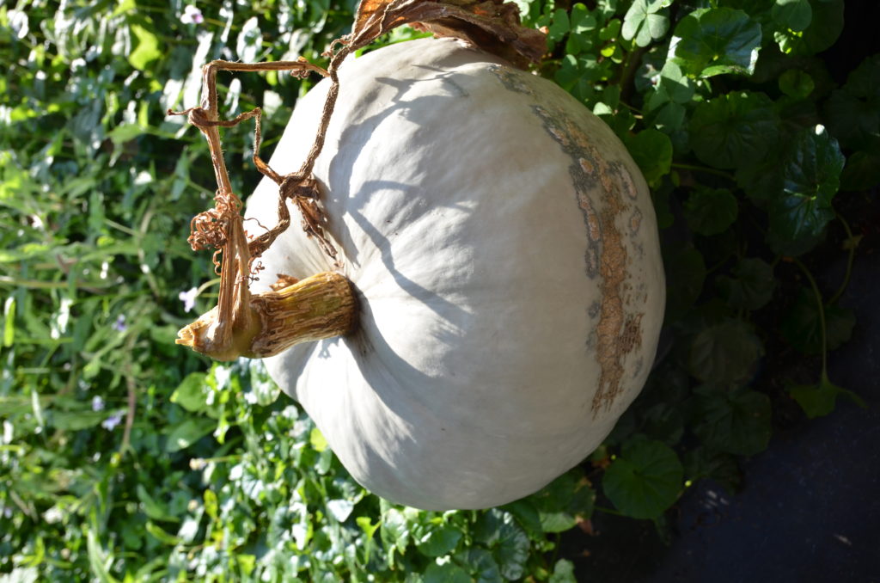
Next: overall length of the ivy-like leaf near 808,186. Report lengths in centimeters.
approx. 6.1 cm
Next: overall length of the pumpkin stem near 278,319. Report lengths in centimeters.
approx. 9.1 cm
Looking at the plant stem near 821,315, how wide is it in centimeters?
approx. 0.3 cm
